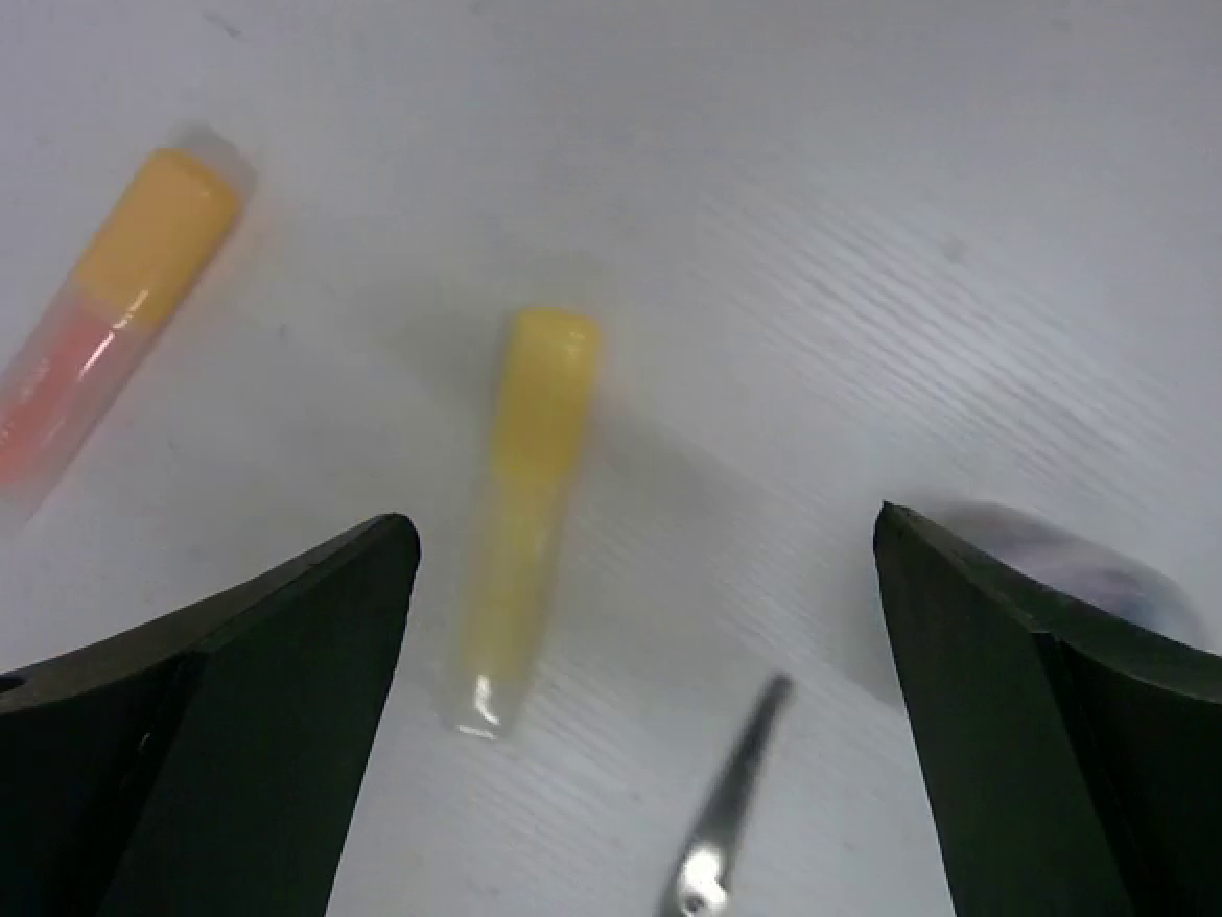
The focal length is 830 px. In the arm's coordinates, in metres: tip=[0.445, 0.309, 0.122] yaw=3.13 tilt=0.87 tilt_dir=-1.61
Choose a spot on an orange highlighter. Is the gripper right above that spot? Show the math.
Orange highlighter: pixel (174, 216)
Spot straight below the gripper: (644, 487)
Error right in the picture: about -0.120 m
Error up in the picture: about 0.073 m
Picture right, in the arm's axes = (cos(yaw), sin(yaw)) = (cos(3.13), sin(3.13)) = (-1.000, 0.012)
Picture up, in the arm's axes = (-sin(yaw), cos(yaw)) = (-0.012, -1.000)
Move = error right * picture right + error up * picture up = -0.120 * (-1.000, 0.012) + 0.073 * (-0.012, -1.000) = (0.119, -0.074) m
Goal = tip + move = (0.445, 0.309) + (0.119, -0.074) = (0.564, 0.235) m
Distance to move = sqrt(0.119^2 + (-0.074)^2) = 0.140 m
Lined up (within 0.02 m)? 0.140 >= 0.02, so no
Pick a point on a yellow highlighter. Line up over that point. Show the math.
Yellow highlighter: pixel (546, 393)
Spot straight below the gripper: (644, 487)
Error right in the picture: about -0.025 m
Error up in the picture: about 0.026 m
Picture right, in the arm's axes = (cos(yaw), sin(yaw)) = (cos(3.13), sin(3.13)) = (-1.000, 0.012)
Picture up, in the arm's axes = (-sin(yaw), cos(yaw)) = (-0.012, -1.000)
Move = error right * picture right + error up * picture up = -0.025 * (-1.000, 0.012) + 0.026 * (-0.012, -1.000) = (0.025, -0.026) m
Goal = tip + move = (0.445, 0.309) + (0.025, -0.026) = (0.470, 0.283) m
Distance to move = sqrt(0.025^2 + (-0.026)^2) = 0.036 m
Lined up before moving (within 0.02 m)? 0.036 >= 0.02, so no
